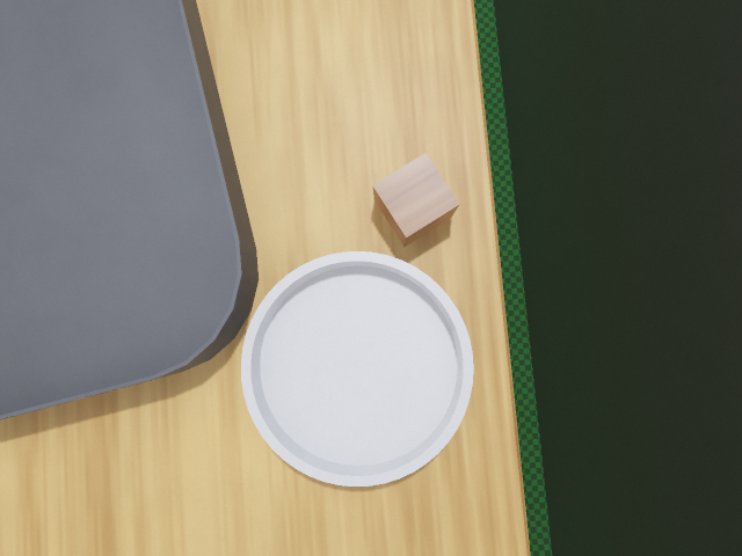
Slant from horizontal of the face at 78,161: 0°
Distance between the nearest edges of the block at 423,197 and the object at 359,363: 0.4 inches
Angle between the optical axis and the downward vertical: 5°
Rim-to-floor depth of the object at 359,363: 0.6 inches
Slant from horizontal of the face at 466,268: 0°
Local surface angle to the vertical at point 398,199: 90°
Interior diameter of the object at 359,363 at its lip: 3.9 inches
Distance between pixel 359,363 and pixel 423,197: 3.4 inches
